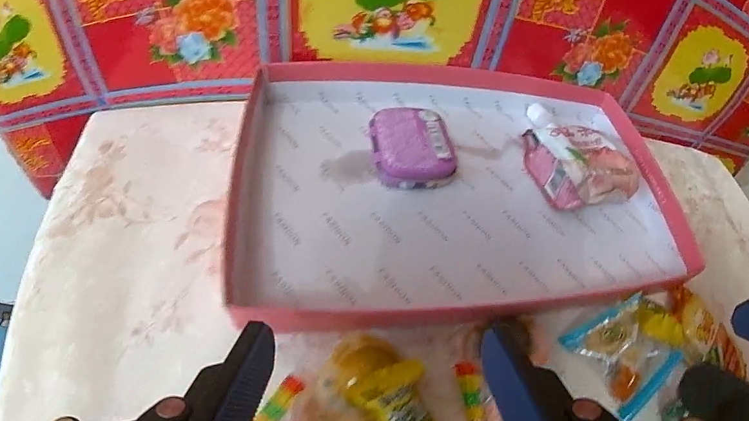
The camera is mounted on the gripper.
the purple tin seen at (415, 155) grasp width:
1.9 in.
farther target (the yellow packet seen at (386, 393), the shallow pink box seen at (325, 248)):
The shallow pink box.
